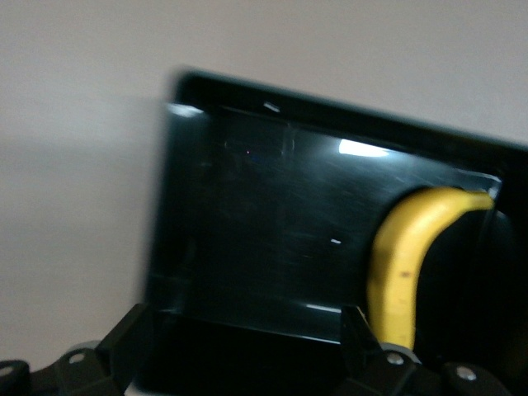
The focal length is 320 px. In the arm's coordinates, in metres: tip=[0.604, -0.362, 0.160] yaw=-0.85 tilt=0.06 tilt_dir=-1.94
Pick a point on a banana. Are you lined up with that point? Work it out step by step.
Banana: pixel (424, 214)
Spot straight below the gripper: (252, 240)
Error right in the picture ≈ 0.160 m
Error up in the picture ≈ 0.030 m
Picture right, in the arm's axes = (cos(yaw), sin(yaw)) = (cos(-0.85), sin(-0.85)) = (0.660, -0.751)
Picture up, in the arm's axes = (-sin(yaw), cos(yaw)) = (0.751, 0.660)
Move = error right * picture right + error up * picture up = 0.160 * (0.660, -0.751) + 0.030 * (0.751, 0.660) = (0.128, -0.100) m
New position = tip + move = (0.604, -0.362) + (0.128, -0.100) = (0.732, -0.462) m
Length of the move = sqrt(0.128^2 + (-0.100)^2) = 0.162 m
Lined up (within 0.02 m)? 0.162 >= 0.02, so no
